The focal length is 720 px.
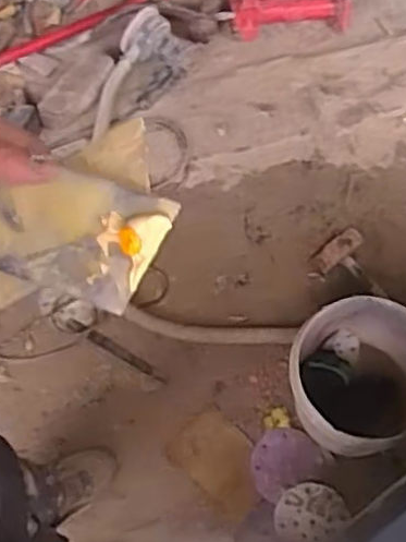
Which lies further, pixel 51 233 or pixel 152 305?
pixel 152 305

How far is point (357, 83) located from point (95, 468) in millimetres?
1099

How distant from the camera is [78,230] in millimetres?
438

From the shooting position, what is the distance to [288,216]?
5.413ft

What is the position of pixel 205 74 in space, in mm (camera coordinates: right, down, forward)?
(5, -497, 1801)

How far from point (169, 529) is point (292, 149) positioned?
0.891 meters

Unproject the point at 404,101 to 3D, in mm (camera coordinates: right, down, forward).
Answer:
(496, -416, 1737)

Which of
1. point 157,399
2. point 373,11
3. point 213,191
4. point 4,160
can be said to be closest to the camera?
point 4,160

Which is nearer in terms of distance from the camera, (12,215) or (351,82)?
(12,215)

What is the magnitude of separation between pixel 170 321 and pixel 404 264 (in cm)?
53.3

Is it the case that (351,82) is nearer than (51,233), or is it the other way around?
(51,233)

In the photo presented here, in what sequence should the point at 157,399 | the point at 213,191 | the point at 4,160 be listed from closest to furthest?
the point at 4,160, the point at 157,399, the point at 213,191

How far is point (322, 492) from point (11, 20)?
141.1cm

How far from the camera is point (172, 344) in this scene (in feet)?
5.037

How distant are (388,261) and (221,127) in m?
0.520

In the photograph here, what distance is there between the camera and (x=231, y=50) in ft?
6.008

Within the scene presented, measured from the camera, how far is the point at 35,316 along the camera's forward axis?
62.13 inches

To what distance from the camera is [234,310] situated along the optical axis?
156.1 centimetres

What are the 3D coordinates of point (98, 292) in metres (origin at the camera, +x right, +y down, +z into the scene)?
(-0.063, 0.013, 0.435)

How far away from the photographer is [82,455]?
141.8cm

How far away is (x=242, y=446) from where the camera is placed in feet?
4.755

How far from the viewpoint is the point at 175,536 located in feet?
4.573

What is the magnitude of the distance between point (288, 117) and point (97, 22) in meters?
0.555
